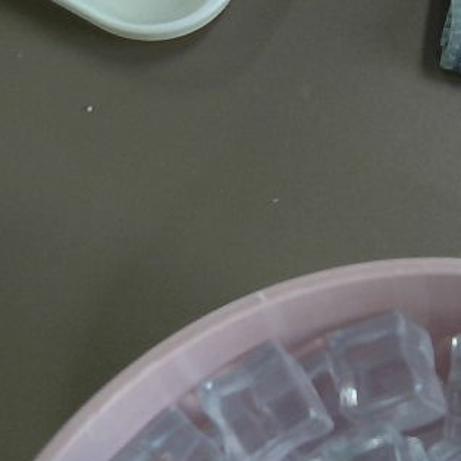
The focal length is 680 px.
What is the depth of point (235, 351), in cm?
15.8
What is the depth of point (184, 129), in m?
0.247
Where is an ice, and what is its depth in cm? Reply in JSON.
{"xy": [265, 407], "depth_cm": 16.4}
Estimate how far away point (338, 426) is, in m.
0.167
